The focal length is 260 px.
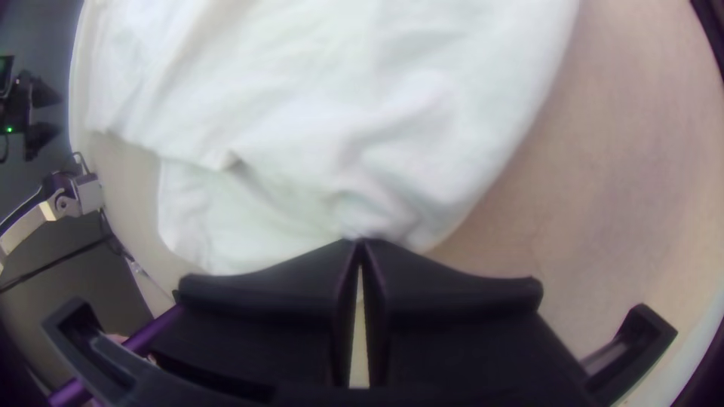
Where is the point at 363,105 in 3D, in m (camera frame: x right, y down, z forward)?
(0.001, -0.027, 0.101)

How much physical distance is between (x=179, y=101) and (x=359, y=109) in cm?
12.2

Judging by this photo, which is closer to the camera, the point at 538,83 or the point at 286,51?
the point at 538,83

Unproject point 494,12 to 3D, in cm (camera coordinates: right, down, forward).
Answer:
(5.1, -6.2, 7.7)

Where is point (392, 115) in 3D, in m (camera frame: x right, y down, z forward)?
(0.011, -0.022, 0.098)

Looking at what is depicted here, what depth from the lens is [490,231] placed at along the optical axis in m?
0.101

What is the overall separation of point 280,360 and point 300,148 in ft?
0.290

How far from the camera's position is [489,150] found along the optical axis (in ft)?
0.289

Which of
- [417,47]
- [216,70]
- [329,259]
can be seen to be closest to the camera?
[329,259]

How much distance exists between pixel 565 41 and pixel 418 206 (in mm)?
92

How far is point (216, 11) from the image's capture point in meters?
0.112

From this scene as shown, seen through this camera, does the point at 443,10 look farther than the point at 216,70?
No

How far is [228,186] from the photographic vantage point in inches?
5.42

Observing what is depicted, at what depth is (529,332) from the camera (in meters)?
0.033

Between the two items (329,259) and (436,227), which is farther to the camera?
(436,227)

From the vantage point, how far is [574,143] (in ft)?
0.264

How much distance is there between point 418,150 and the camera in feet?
0.319

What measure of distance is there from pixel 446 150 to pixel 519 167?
3.2 cm

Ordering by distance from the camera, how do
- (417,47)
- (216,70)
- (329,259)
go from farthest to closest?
(216,70), (417,47), (329,259)

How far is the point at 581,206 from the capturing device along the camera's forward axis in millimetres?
84

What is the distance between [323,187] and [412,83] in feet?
0.181

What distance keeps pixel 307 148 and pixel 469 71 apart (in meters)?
0.073

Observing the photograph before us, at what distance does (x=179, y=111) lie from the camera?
0.437 ft
